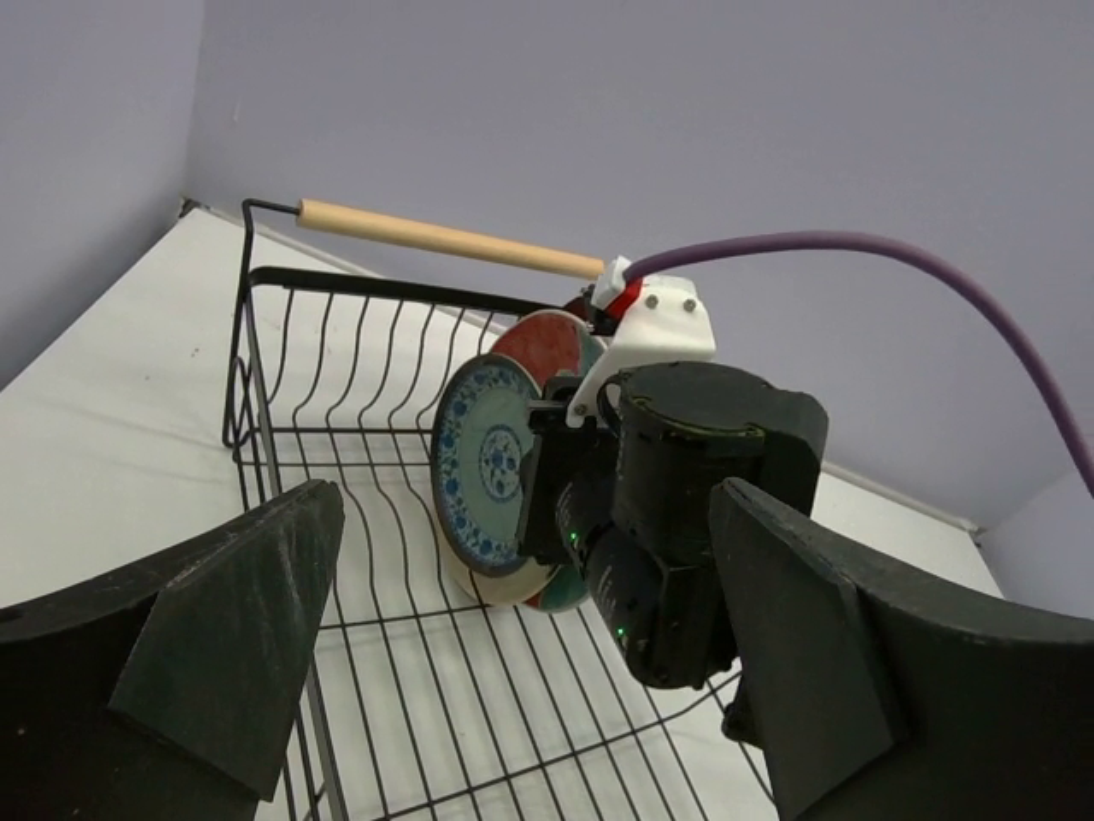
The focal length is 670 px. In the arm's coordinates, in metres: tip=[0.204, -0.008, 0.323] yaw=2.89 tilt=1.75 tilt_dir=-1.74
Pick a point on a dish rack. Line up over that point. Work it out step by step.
Dish rack: pixel (450, 705)
Spot straight below the gripper: below the image
Offset right in the image ≈ 0.081 m
Offset up in the image ≈ 0.108 m
Image right, in the arm's axes = (cos(yaw), sin(yaw)) = (cos(2.89), sin(2.89)) = (-0.969, 0.249)
Image up, in the arm's axes = (-sin(yaw), cos(yaw)) = (-0.249, -0.969)
Move = offset right × image right + offset up × image up = 0.081 × (-0.969, 0.249) + 0.108 × (-0.249, -0.969) = (-0.105, -0.084) m
New position = tip + move = (0.204, -0.008) + (-0.105, -0.084) = (0.099, -0.092) m
Length of the move = √((-0.105)² + (-0.084)²) = 0.134 m
Already lined up (within 0.02 m)? 0.134 ≥ 0.02, so no
